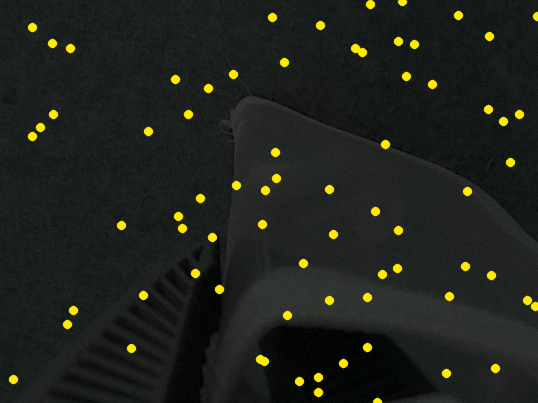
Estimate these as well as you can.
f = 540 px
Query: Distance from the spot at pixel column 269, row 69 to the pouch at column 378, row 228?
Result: roughly 4.0 inches
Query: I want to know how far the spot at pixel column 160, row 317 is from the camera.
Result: roughly 4.1 inches
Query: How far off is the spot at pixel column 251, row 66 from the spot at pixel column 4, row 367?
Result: roughly 7.5 inches
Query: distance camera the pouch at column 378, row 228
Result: roughly 11.0 inches
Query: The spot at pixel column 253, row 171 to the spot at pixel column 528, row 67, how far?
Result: roughly 7.0 inches
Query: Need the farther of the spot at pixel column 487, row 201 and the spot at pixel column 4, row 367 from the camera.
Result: the spot at pixel column 487, row 201
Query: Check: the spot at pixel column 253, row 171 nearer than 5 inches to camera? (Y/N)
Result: N
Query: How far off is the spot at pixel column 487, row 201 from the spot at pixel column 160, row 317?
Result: roughly 9.9 inches
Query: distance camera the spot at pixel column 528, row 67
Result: roughly 12.4 inches
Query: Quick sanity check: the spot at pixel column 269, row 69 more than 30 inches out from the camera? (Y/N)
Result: N
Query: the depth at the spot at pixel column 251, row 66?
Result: roughly 11.2 inches
